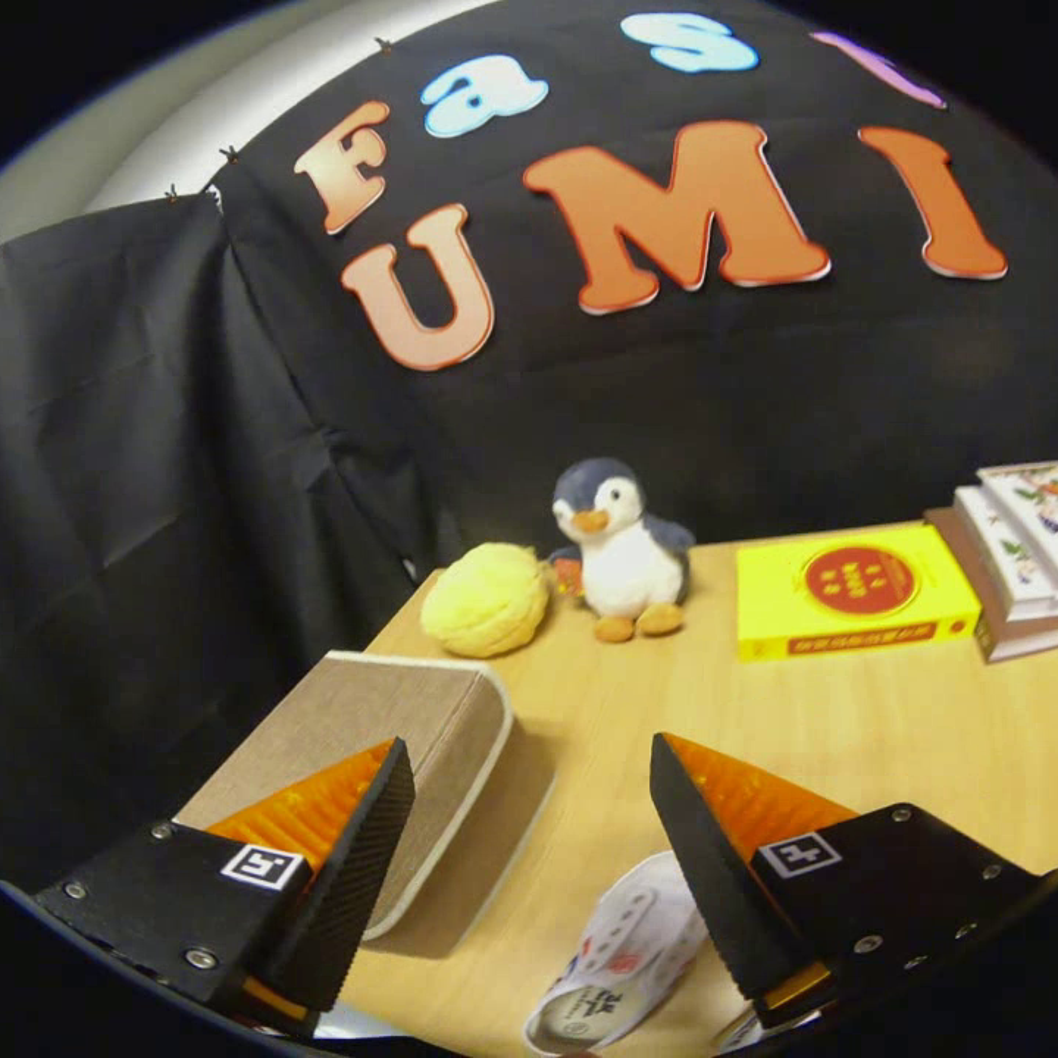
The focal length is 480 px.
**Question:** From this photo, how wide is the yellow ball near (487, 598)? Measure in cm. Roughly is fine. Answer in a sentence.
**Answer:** The span of the yellow ball near (487, 598) from edge to edge is 17cm.

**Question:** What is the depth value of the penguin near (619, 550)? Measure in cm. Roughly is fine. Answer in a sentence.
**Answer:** The penguin near (619, 550) lies at roughly 52cm from the camera.

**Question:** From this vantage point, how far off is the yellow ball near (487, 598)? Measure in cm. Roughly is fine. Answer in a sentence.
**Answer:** The yellow ball near (487, 598) appears at a camera distance of 56cm.

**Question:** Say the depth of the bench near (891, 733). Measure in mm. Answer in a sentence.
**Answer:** The bench near (891, 733) appears at a camera distance of 291mm.

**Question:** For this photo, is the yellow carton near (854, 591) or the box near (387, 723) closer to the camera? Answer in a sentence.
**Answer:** Between the yellow carton near (854, 591) and the box near (387, 723), the one more in the foreground is the box.

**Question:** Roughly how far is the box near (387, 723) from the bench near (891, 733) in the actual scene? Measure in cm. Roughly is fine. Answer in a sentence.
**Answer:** The direct distance between the box near (387, 723) and the bench near (891, 733) works out to 41cm.

